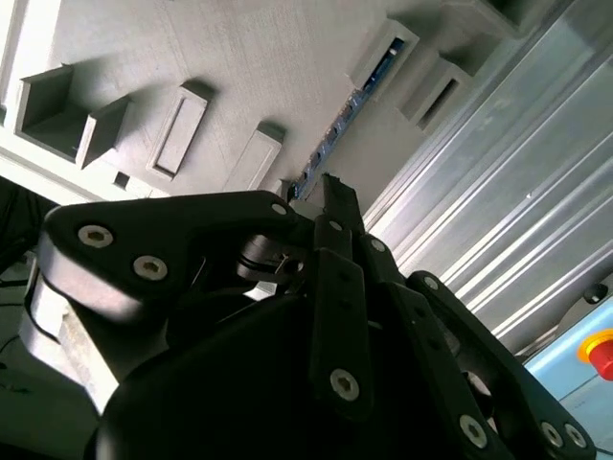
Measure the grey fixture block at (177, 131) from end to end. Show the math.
True span ≈ 6.0 cm
Endpoints: (159, 176), (198, 84)
Apparent span = √((198 - 159)² + (176 - 84)²) = 100 px
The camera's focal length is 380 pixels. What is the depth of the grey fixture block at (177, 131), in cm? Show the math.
Depth = focal length × true span / apparent span = 380 × 6.0 / 100 = 22.8 cm
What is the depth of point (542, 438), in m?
0.08
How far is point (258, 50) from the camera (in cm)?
20.3
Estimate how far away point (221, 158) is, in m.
0.24
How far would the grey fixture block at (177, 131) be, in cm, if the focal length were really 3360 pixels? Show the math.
Depth = focal length × true span / apparent span = 3360 × 6.0 / 100 = 201.6 cm
